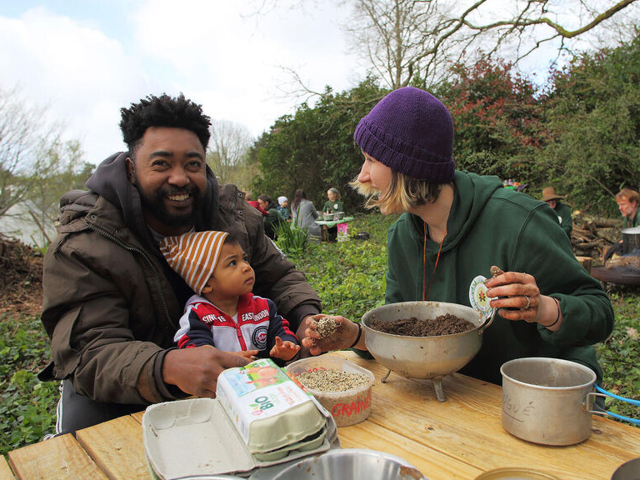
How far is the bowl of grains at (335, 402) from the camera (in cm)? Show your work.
Edge pixels: (309, 357), (365, 420)
Real size ≈ 25.3 cm
Apparent size = √((365 - 309)² + (420 - 357)²) = 84 px
Focal length ≈ 510 px
Distance = focal length × real size / apparent size = 510 × 25.3 / 84 = 153.6 cm
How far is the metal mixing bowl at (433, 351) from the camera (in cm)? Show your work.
Edge pixels: (369, 310), (465, 365)
Real size ≈ 32.3 cm
Apparent size = √((465 - 369)² + (365 - 310)²) = 111 px
Distance = focal length × real size / apparent size = 510 × 32.3 / 111 = 148.4 cm
